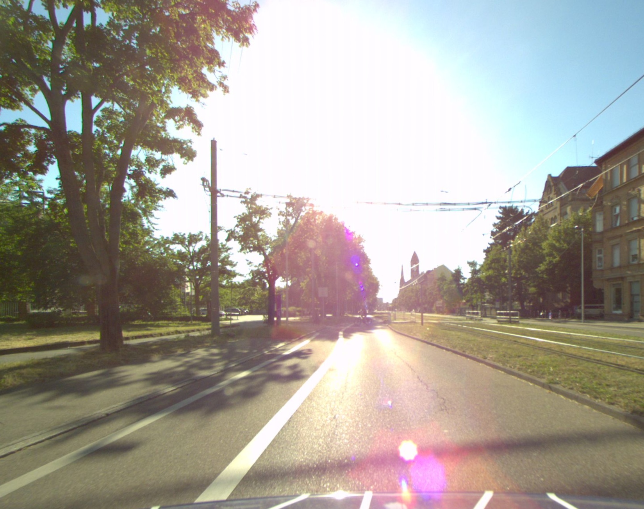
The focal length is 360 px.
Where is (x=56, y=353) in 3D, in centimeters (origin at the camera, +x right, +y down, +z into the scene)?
(-940, 368, 1381)

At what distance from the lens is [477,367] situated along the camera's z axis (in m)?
8.79

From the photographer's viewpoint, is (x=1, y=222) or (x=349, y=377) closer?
(x=349, y=377)

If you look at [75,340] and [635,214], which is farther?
[635,214]

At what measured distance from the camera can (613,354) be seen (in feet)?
30.8

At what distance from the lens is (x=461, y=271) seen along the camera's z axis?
75.1m

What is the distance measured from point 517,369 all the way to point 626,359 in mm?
3808

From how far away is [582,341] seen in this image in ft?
42.4

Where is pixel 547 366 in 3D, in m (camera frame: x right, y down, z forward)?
(5.61, 2.72, 7.81)

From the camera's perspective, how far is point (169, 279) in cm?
2936

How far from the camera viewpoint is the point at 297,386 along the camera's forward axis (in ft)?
25.6

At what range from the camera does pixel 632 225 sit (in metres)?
28.6

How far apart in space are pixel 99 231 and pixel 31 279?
17.2m

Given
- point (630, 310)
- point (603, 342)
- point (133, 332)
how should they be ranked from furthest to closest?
point (630, 310)
point (133, 332)
point (603, 342)

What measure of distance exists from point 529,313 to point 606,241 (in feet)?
77.5

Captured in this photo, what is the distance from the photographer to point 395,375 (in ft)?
27.8

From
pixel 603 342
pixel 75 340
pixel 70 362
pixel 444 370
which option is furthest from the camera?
pixel 75 340

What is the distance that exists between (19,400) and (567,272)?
45126mm

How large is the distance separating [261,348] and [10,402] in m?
9.45

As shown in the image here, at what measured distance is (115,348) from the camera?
1224 cm

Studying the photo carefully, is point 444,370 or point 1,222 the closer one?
point 444,370

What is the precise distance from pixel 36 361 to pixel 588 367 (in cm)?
1572

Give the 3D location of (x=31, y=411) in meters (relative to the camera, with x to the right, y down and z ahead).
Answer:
(-4.95, 2.76, 6.51)
